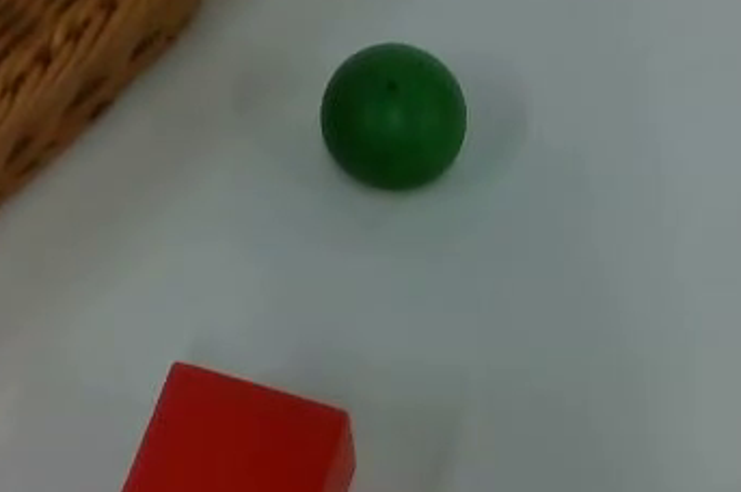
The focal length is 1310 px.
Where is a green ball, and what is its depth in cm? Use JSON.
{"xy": [394, 115], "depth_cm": 38.9}
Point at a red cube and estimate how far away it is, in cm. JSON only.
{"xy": [234, 486], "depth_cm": 33.7}
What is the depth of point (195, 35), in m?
0.442
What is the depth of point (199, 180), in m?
0.423
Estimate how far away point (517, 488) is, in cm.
38.7
